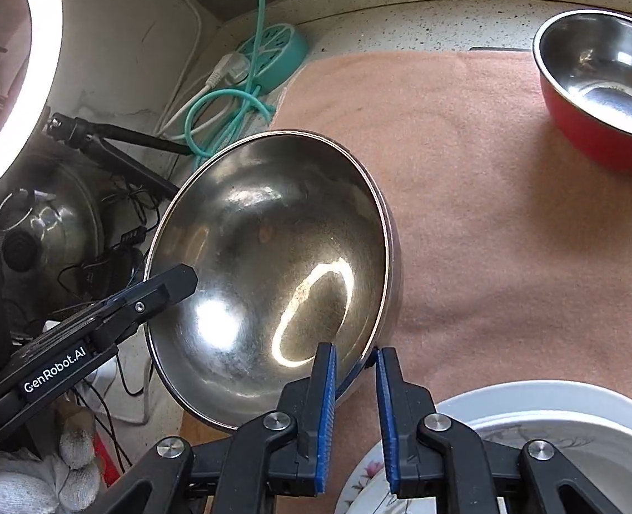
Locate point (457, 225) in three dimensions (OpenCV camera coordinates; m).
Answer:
(0.082, -0.019, 0.188)

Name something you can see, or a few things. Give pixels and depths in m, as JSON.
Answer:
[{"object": "pink towel", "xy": [543, 250], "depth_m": 0.155}]

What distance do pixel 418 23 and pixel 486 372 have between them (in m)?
0.348

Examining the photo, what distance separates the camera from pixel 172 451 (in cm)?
6.7

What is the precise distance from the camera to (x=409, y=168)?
0.216m

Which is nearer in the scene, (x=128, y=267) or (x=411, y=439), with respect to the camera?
(x=411, y=439)

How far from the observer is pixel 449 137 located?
20.6 cm

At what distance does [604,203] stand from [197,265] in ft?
0.800

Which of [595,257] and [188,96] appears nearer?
[595,257]

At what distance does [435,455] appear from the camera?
0.066 metres

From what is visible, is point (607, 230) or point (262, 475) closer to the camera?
point (262, 475)

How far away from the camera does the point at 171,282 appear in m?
0.173

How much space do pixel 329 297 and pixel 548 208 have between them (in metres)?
0.134

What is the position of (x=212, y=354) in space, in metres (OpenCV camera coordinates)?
(-0.060, 0.054, 0.184)

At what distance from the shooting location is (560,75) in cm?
14.2

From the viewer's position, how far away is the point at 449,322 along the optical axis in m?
0.176

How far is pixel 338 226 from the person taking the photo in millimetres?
176

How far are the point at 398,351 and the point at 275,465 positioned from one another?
0.135 m
